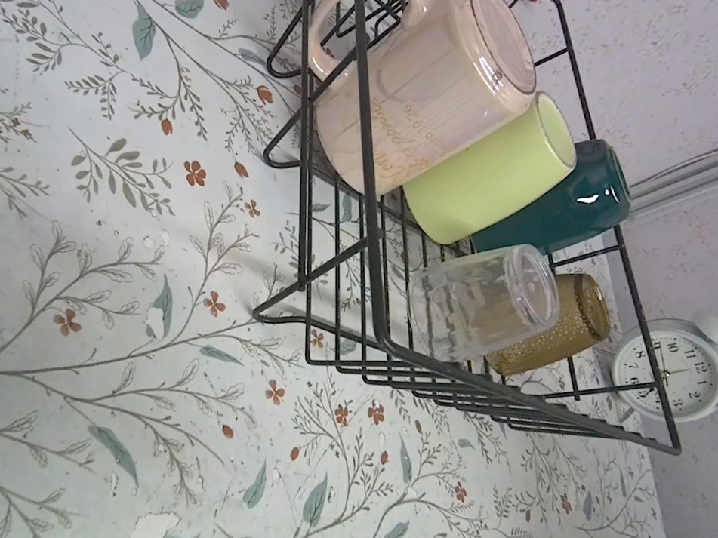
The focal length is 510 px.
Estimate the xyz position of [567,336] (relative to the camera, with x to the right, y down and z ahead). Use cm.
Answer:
(15.0, 5.0, 41.9)

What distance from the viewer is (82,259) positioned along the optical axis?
233 millimetres

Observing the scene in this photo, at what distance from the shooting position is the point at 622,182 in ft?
1.50

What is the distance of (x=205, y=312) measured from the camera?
0.917ft

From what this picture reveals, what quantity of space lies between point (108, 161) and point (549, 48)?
0.62 m

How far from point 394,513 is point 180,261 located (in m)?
0.21

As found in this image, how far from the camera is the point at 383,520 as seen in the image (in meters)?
0.34

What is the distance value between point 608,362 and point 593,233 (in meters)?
0.34

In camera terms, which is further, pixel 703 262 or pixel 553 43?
pixel 703 262

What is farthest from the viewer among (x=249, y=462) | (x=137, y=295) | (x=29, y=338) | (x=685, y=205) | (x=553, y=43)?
(x=685, y=205)

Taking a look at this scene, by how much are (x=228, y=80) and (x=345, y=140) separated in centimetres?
9.2

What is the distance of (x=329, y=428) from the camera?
0.33m

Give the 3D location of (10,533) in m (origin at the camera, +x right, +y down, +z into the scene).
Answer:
(-0.139, 0.100, 0.174)

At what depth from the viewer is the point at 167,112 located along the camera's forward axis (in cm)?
30.5

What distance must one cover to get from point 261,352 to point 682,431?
72.3 centimetres

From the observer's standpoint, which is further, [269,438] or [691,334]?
[691,334]

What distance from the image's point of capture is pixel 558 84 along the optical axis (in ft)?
2.51

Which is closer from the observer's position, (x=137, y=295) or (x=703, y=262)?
(x=137, y=295)

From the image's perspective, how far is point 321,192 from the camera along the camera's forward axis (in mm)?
396

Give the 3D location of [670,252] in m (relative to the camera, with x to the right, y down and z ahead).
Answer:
(0.461, -0.019, 0.898)

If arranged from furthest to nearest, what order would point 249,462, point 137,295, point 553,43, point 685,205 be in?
point 685,205, point 553,43, point 249,462, point 137,295

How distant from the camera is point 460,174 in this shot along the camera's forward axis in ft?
1.33

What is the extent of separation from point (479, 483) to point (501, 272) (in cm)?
18.0
